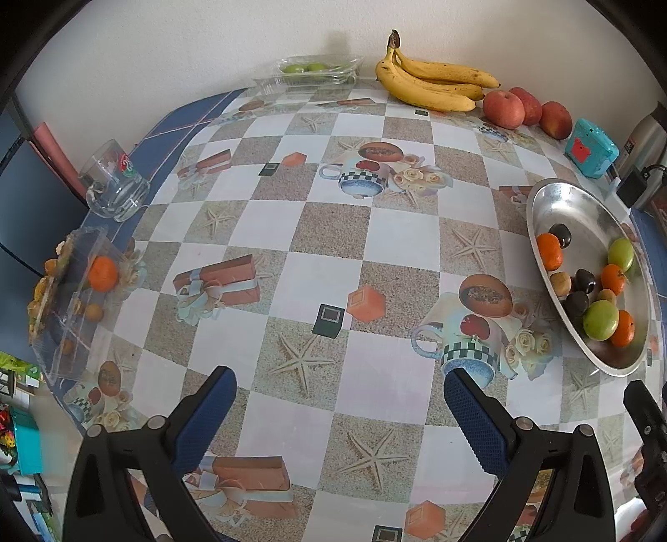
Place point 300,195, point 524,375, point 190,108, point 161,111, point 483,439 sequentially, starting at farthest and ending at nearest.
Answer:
point 161,111, point 190,108, point 300,195, point 524,375, point 483,439

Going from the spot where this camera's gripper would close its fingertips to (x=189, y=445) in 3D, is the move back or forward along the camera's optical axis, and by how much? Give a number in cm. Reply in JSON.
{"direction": "back", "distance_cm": 6.9}

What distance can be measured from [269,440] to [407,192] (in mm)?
256

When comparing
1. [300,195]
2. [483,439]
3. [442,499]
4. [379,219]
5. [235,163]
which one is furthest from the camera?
[235,163]

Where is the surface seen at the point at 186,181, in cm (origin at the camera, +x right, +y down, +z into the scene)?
(-21.2, -15.6, 28.9)

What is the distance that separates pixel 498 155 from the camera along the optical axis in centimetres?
25.8

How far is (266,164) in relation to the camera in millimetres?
278

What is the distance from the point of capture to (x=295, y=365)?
0.185m

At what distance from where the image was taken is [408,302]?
195mm

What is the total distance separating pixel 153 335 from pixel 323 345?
0.173 metres

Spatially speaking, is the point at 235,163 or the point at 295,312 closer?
the point at 295,312

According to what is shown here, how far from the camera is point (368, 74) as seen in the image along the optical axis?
1.221ft

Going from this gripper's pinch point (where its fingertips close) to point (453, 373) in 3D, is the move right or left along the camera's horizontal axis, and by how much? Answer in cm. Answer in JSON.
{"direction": "right", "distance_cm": 4.9}

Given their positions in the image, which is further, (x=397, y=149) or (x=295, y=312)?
(x=397, y=149)

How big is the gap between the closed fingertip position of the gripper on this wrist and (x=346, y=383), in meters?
0.055

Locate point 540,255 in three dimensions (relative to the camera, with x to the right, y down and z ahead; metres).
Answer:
(0.171, -0.032, 0.166)

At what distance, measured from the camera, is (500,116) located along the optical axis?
26.9 centimetres

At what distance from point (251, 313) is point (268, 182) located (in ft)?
0.506

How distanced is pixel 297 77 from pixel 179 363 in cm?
45.0

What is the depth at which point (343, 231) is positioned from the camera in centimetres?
22.8

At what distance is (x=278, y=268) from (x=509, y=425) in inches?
7.91

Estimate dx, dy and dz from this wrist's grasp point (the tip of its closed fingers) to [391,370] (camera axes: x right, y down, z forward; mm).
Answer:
(39, 21, 45)

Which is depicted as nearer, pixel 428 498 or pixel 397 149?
pixel 428 498

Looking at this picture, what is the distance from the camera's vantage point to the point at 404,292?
19.9cm

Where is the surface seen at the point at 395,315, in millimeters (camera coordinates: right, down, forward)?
(44, 17, 192)

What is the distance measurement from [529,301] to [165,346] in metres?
0.339

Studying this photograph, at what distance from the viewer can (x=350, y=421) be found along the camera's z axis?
165 mm
